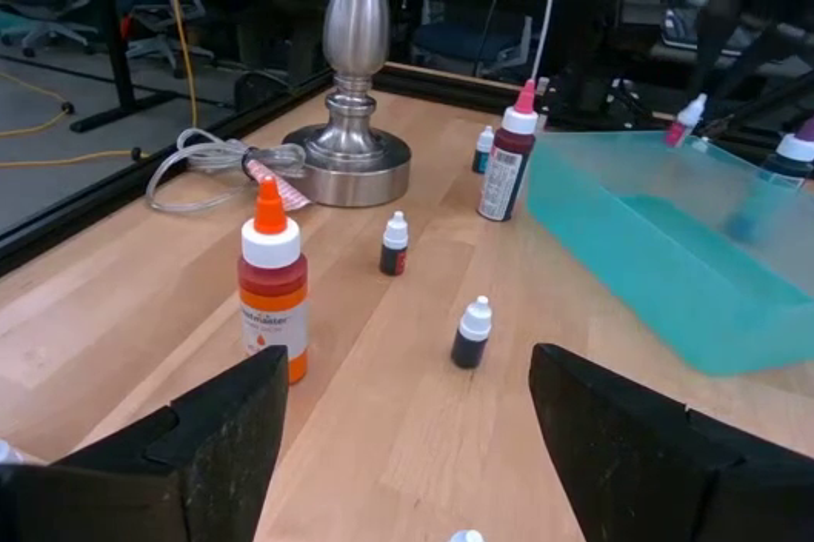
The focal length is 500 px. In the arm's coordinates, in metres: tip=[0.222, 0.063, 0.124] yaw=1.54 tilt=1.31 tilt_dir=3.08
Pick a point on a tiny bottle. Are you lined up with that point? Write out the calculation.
Tiny bottle: at (397, 228)
Where the gripper would land if lowered straight down: below the picture
Error right in the picture ≈ 0.020 m
Error up in the picture ≈ 0.237 m
Picture right, in the arm's axes = (cos(yaw), sin(yaw)) = (cos(1.54), sin(1.54)) = (0.031, 1.000)
Picture up, in the arm's axes = (-sin(yaw), cos(yaw)) = (-1.000, 0.031)
Move = error right * picture right + error up * picture up = 0.020 * (0.031, 1.000) + 0.237 * (-1.000, 0.031) = (-0.236, 0.027) m
Target = tip + move = (0.222, 0.063) + (-0.236, 0.027) = (-0.014, 0.090) m
Length of the move = sqrt((-0.236)^2 + 0.027^2) = 0.238 m
Lined up (within 0.02 m)? 0.238 >= 0.02, so no
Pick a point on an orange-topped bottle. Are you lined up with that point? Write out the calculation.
Orange-topped bottle: at (270, 262)
Where the gripper would land if lowered straight down: below the picture
Error right in the picture ≈ -0.052 m
Error up in the picture ≈ 0.117 m
Picture right, in the arm's axes = (cos(yaw), sin(yaw)) = (cos(1.54), sin(1.54)) = (0.031, 1.000)
Picture up, in the arm's axes = (-sin(yaw), cos(yaw)) = (-1.000, 0.031)
Move = error right * picture right + error up * picture up = -0.052 * (0.031, 1.000) + 0.117 * (-1.000, 0.031) = (-0.119, -0.048) m
Target = tip + move = (0.222, 0.063) + (-0.119, -0.048) = (0.103, 0.015) m
Length of the move = sqrt((-0.119)^2 + (-0.048)^2) = 0.128 m
Lined up (within 0.02 m)? 0.128 >= 0.02, so no
